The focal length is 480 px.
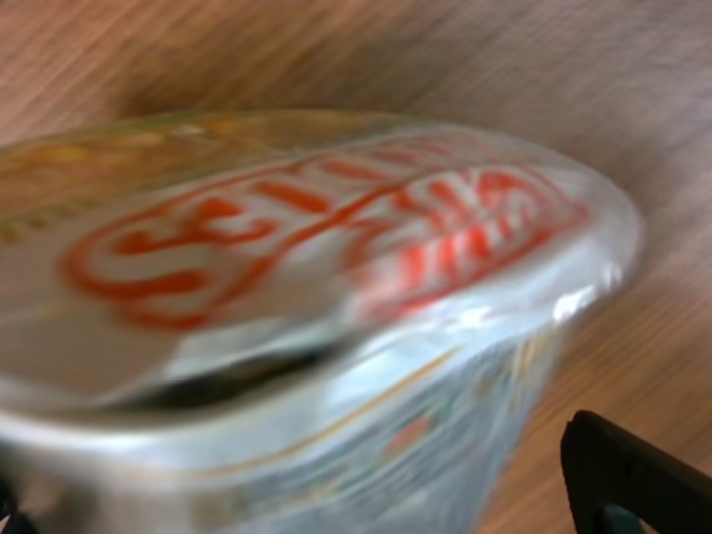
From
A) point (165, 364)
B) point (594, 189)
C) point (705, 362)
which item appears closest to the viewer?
point (165, 364)

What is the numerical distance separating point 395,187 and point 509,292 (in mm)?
50

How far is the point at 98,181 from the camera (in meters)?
0.093

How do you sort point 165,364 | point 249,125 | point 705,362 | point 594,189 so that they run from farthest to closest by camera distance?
point 705,362
point 594,189
point 249,125
point 165,364

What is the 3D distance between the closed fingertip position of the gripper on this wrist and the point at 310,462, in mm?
27

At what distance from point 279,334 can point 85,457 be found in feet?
0.137

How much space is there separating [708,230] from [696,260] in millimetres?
10

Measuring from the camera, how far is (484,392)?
0.154 metres

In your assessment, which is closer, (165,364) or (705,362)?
(165,364)

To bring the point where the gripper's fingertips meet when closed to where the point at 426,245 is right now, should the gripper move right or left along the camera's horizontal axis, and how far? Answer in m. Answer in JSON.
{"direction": "right", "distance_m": 0.022}

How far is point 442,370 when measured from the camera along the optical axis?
0.133 metres

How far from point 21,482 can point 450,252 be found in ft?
0.307

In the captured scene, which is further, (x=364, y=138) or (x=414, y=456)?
(x=414, y=456)

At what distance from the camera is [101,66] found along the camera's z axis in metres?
0.098

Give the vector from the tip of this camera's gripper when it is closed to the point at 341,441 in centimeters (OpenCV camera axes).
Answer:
(0.3, 1.0, 2.6)

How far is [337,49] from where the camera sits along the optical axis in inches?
4.36

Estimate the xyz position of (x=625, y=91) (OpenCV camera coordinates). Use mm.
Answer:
(74, -48, 136)

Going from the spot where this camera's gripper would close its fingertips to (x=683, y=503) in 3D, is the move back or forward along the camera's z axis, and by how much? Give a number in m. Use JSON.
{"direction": "back", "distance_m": 0.028}

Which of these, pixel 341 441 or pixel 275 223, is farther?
pixel 341 441

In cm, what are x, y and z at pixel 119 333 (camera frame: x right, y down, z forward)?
(-4.2, 1.2, 8.3)

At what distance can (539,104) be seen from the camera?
130mm

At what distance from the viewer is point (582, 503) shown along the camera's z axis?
91 millimetres

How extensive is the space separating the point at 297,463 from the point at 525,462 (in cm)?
10.5

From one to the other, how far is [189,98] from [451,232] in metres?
0.067

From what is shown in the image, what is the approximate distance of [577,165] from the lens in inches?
5.51

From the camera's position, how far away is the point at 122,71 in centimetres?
10.0

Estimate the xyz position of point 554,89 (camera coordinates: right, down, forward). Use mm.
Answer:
(52, -47, 130)
